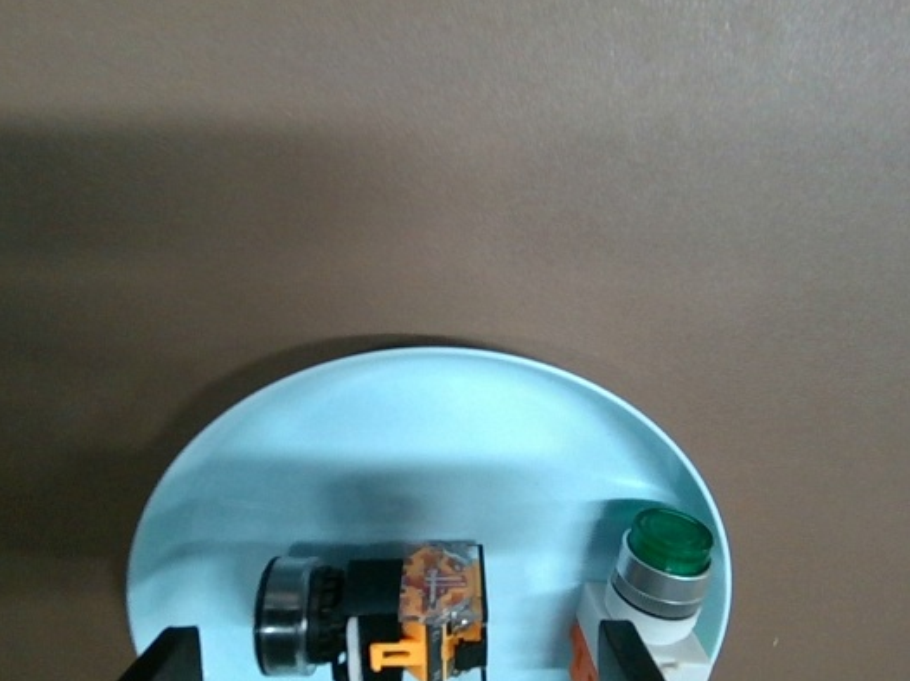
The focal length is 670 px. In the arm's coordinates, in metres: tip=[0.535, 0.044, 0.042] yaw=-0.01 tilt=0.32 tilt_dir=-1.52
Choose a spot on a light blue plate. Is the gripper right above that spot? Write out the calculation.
Light blue plate: at (412, 445)
Where the gripper would land: (410, 519)
Offset right in the image ≈ 0.002 m
Offset up in the image ≈ 0.026 m
Image right, in the arm's axes = (cos(yaw), sin(yaw)) = (cos(-0.01), sin(-0.01)) = (1.000, -0.010)
Image up, in the arm's axes = (-sin(yaw), cos(yaw)) = (0.010, 1.000)
Move = offset right × image right + offset up × image up = 0.002 × (1.000, -0.010) + 0.026 × (0.010, 1.000) = (0.002, 0.026) m
New position = tip + move = (0.535, 0.044) + (0.002, 0.026) = (0.537, 0.070) m
Distance to move = √(0.002² + 0.026²) = 0.026 m
Lined up (within 0.02 m)? 0.026 ≥ 0.02, so no
